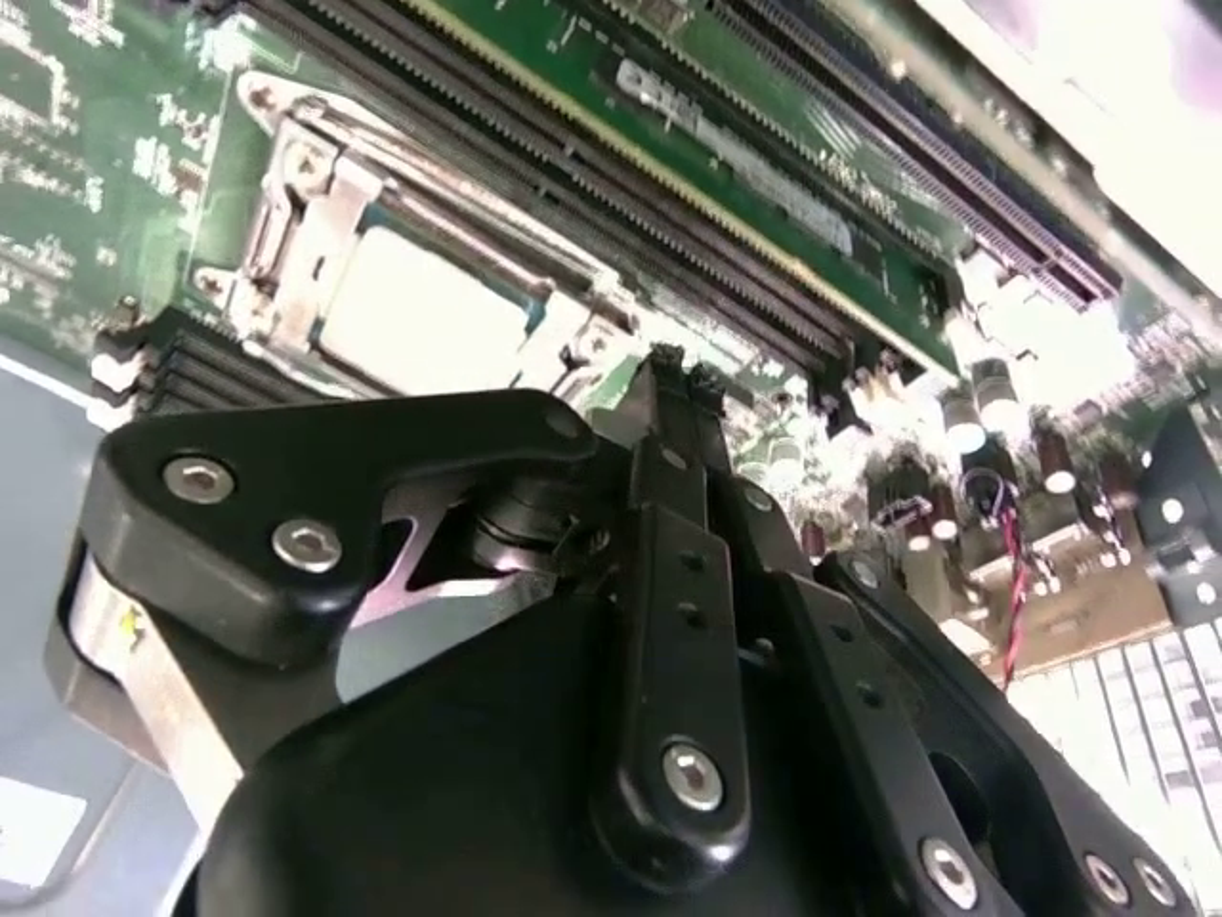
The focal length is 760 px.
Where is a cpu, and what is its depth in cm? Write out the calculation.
Position in the image: (432, 306)
Opposite edges: (342, 284), (513, 370)
Size in pixels = sqrt((513 - 342)^2 + (370 - 284)^2) = 191 px
Real size ≈ 4.2 cm
Distance from the camera = focal length * real size / size in pixels = 760 * 4.2 / 191 = 16.7 cm
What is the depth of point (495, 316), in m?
0.165
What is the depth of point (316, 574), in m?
0.070
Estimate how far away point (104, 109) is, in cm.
15.3
